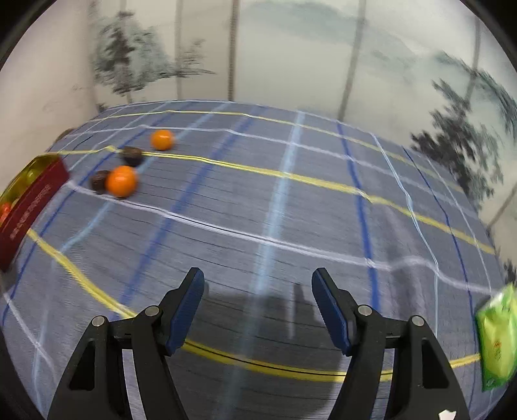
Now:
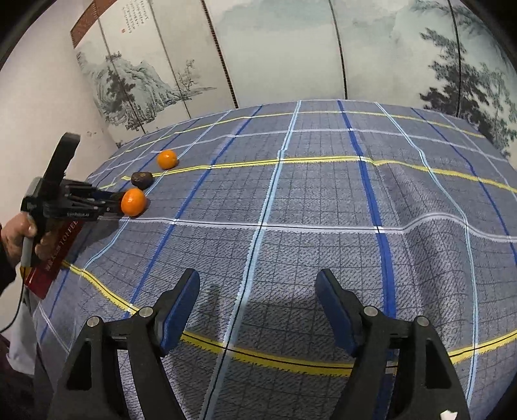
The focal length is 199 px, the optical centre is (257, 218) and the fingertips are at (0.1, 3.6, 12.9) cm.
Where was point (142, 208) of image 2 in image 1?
[131, 190]
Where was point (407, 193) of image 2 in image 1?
[394, 234]
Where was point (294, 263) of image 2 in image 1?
[299, 283]
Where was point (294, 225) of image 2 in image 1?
[297, 245]
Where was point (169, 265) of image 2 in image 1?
[166, 265]
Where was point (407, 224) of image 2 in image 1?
[393, 262]
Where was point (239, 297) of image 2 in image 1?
[246, 310]
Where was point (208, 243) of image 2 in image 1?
[210, 248]
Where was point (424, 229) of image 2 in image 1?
[405, 268]
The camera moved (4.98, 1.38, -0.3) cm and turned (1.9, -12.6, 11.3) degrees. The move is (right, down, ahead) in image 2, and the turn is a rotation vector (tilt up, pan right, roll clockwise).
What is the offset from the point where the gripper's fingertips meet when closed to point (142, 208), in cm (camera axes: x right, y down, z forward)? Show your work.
Same point in image 1: (131, 190)
Lens distortion: noticeable, but triangulation still works here
Corrected for the turn = (131, 190) rotated by (-1.9, 12.6, -11.3) degrees = (184, 218)
Shift in x = 184 - 142 = 42 px
Pixels from centre = 184 - 257 = -73 px
Depth = (focal length × move right - pixels from centre × move ahead) / shift = (199 × 4.98 - (-73) × (-0.3)) / 42 = (991.02 - 21.9) / 42 = 969.12 / 42 = 23.1 cm
Right of the camera ≈ -15.3 cm
Down from the camera ≈ -1.3 cm
Offset = (right, down, depth) - fingertips = (-15.3, -1.3, 23.1) - (0.1, 3.6, 12.9) = (-15.4, -4.9, 10.2) cm
Is that point where the fingertips would close? no
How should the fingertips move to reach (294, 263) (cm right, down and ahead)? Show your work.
Same point in image 1: (299, 283)
Lens distortion: small
Corrected for the turn = (299, 283) rotated by (-1.9, 12.6, -11.3) degrees = (363, 281)
Shift in x = 363 - 294 = 69 px
Pixels from centre = 363 - 257 = 106 px
Depth = (focal length × move right - pixels from centre × move ahead) / shift = (199 × 4.98 - 106 × (-0.3)) / 69 = (991.02 - (-31.8)) / 69 = 1022.82 / 69 = 14.8 cm
Right of the camera ≈ 2.8 cm
Down from the camera ≈ 3.5 cm
Offset = (right, down, depth) - fingertips = (2.8, 3.5, 14.8) - (0.1, 3.6, 12.9) = (2.7, -0.1, 1.9) cm
Is that point where the fingertips would close? no
